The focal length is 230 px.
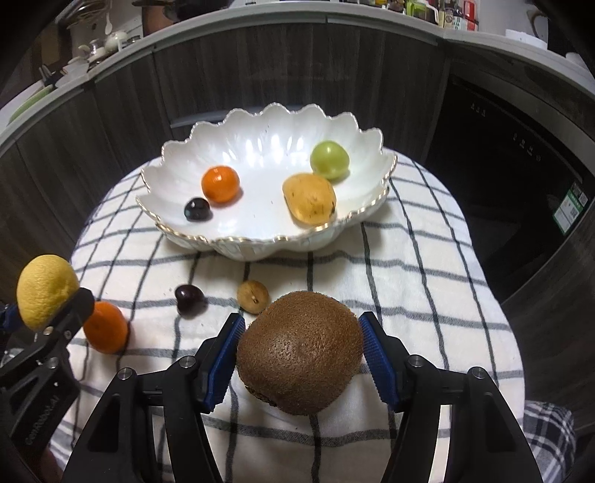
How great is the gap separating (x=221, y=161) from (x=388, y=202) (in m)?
0.239

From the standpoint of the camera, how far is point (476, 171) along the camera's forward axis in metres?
0.445

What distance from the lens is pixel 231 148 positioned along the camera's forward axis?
0.310 m

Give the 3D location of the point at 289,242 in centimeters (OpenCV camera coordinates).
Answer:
(-0.8, -0.9, 15.7)

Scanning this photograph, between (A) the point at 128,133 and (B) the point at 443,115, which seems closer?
(B) the point at 443,115

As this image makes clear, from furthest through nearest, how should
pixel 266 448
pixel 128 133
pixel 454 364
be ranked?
pixel 128 133, pixel 454 364, pixel 266 448

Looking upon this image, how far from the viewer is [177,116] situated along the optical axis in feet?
2.156

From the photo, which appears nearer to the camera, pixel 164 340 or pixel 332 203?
pixel 164 340

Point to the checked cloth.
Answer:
(409, 268)

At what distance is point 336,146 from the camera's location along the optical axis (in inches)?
9.72

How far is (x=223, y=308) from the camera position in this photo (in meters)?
0.184

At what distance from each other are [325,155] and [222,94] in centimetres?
63.4

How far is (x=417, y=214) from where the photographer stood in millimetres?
254

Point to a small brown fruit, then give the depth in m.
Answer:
(253, 296), 0.170 m

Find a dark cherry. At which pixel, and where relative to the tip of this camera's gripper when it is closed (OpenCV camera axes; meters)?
[188, 299], offset (-0.092, -0.001, 0.037)

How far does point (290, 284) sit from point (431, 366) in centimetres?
14.7

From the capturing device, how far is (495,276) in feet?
1.292

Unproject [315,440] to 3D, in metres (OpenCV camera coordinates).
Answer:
(0.010, 0.127, 0.119)

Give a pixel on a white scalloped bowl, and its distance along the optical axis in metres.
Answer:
(179, 156), 0.258 metres

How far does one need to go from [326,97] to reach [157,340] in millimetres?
771

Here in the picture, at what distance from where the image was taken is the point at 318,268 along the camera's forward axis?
209mm
